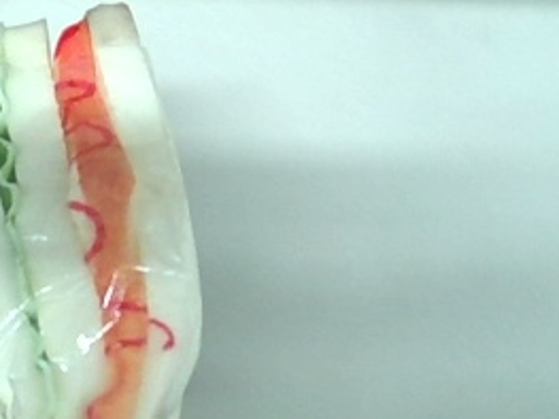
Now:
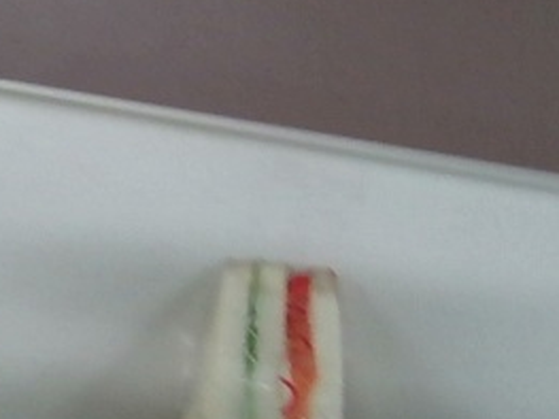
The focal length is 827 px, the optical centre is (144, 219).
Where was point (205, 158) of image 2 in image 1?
[331, 22]
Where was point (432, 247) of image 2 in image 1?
out of view
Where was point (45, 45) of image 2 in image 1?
out of view
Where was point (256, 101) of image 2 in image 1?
out of view
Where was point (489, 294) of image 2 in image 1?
out of view
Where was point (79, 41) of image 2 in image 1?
out of view
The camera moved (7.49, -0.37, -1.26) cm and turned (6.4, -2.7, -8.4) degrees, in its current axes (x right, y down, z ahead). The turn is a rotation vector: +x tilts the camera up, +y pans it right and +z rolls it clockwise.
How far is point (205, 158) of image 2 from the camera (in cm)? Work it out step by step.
Same point in image 1: (331, 22)
Lens distortion: small
Corrected for the turn = (331, 22) rotated by (-6.4, 2.7, 8.4) degrees = (389, 147)
Parallax in x = 389 − 205 = 184 px
Pixels from centre = 389 − 144 = 245 px
Depth = (focal length × move right − pixels from centre × move ahead) ÷ parallax = (827 × 7.49 − 245 × (-1.26)) ÷ 184 = (6194.23 − (-308.7)) ÷ 184 = 6502.93 ÷ 184 = 35.3 cm
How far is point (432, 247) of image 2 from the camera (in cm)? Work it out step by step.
Same point in image 1: out of view, so can't triangulate
Depth ≈ 35.7 cm
